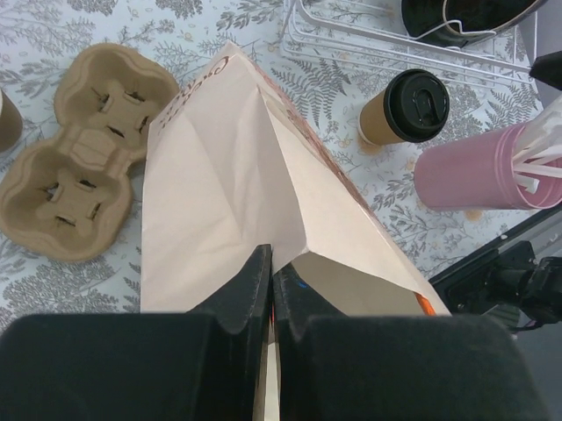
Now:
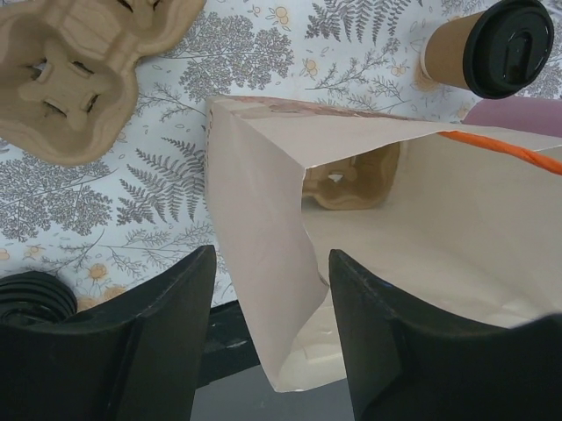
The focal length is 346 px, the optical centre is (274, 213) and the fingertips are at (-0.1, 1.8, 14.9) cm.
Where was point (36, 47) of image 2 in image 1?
[51, 174]
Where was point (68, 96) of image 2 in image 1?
[76, 209]
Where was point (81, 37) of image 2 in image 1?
[86, 156]
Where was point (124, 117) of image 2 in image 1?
[122, 213]
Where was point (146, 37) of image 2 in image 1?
[135, 148]
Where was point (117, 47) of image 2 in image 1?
[114, 160]
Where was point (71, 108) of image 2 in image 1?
[79, 218]
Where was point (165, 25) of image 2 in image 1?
[148, 136]
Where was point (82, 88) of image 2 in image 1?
[87, 200]
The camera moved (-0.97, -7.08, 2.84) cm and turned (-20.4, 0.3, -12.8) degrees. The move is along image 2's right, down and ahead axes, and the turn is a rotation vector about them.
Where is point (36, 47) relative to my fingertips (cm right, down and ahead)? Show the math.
Match in image 1: (51, 174)
Lens distortion: small
With the camera's turn undone = (51, 174) rotated by (20.4, -0.3, 12.8) degrees = (47, -21)
Parallax in y = -21 - 47 = -68 px
Pixels from centre = -21 - 213 = -234 px
Depth = (focal length * move down - pixels from centre * move ahead) / parallax = (346 * (-7.08) - (-234) * 2.84) / (-68) = (-2449.68 - (-664.56)) / (-68) = -1785.12 / (-68) = 26.3 cm
Right of the camera ~ -18.4 cm
Down from the camera ~ -12.8 cm
Offset = (right, down, depth) - fingertips = (-18.4, -12.8, 26.3) - (-0.1, 1.8, 14.9) = (-18.3, -14.6, 11.4) cm
Between the fingers? no
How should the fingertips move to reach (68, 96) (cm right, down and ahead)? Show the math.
Match in image 1: (76, 209)
Lens distortion: small
With the camera's turn undone = (76, 209) rotated by (20.4, -0.3, 12.8) degrees = (75, 30)
Parallax in y = 30 - 96 = -66 px
Pixels from centre = 30 - 213 = -183 px
Depth = (focal length * move down - pixels from centre * move ahead) / parallax = (346 * (-7.08) - (-183) * 2.84) / (-66) = (-2449.68 - (-519.72)) / (-66) = -1929.96 / (-66) = 29.2 cm
Right of the camera ~ -17.6 cm
Down from the camera ~ -10.0 cm
Offset = (right, down, depth) - fingertips = (-17.6, -10.0, 29.2) - (-0.1, 1.8, 14.9) = (-17.5, -11.8, 14.3) cm
Between the fingers? no
